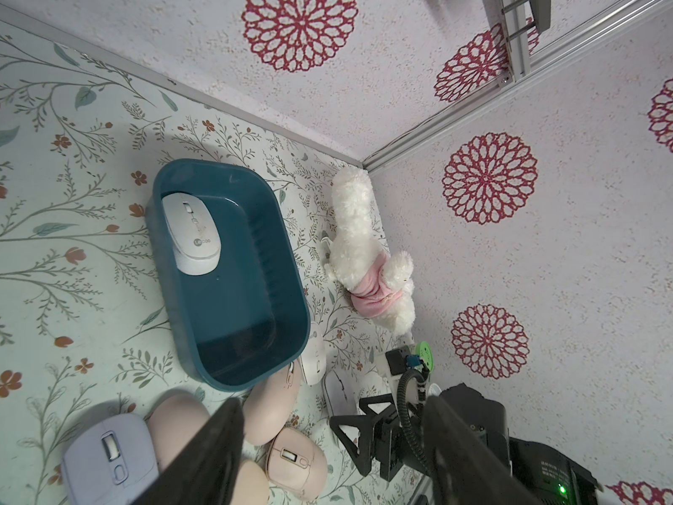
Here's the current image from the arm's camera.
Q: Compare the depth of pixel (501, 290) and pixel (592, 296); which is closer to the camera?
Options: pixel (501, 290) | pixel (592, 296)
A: pixel (592, 296)
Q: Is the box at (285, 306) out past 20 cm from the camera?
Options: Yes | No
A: Yes
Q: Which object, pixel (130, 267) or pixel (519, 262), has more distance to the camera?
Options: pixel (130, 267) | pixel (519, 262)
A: pixel (519, 262)
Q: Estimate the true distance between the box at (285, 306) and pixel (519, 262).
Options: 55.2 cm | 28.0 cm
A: 55.2 cm
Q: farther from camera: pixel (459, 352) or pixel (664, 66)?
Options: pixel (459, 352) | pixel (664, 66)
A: pixel (459, 352)
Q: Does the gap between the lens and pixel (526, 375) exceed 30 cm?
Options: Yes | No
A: Yes
